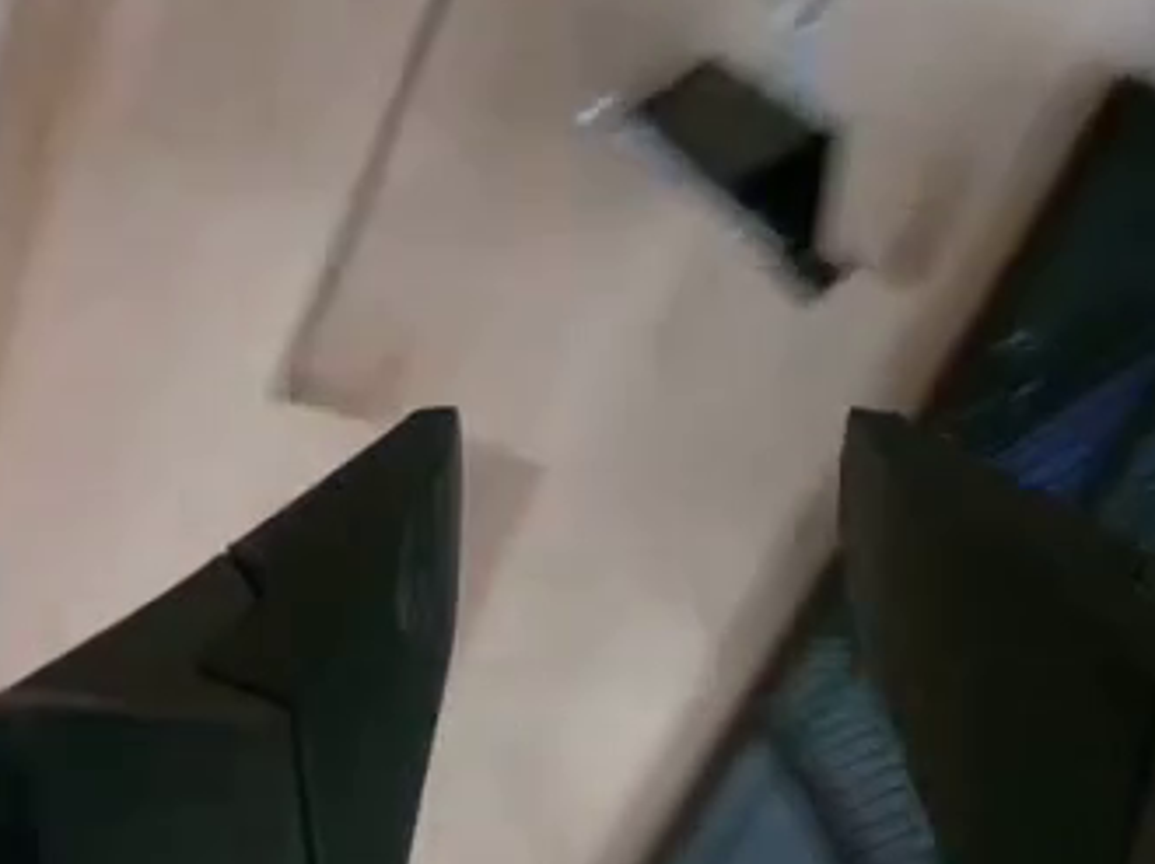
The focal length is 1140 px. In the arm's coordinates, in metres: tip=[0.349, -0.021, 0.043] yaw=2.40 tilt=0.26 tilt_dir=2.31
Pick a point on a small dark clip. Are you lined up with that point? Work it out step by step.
Small dark clip: pixel (743, 173)
Where the gripper would land: (546, 273)
Offset right in the image ≈ 0.015 m
Offset up in the image ≈ 0.022 m
Image right, in the arm's axes = (cos(yaw), sin(yaw)) = (cos(2.40), sin(2.40)) = (-0.737, 0.675)
Image up, in the arm's axes = (-sin(yaw), cos(yaw)) = (-0.675, -0.737)
Move = offset right × image right + offset up × image up = 0.015 × (-0.737, 0.675) + 0.022 × (-0.675, -0.737) = (-0.026, -0.006) m
Goal = tip + move = (0.349, -0.021) + (-0.026, -0.006) = (0.323, -0.027) m
Distance to move = √((-0.026)² + (-0.006)²) = 0.027 m
Lined up (within 0.02 m)? 0.027 ≥ 0.02, so no
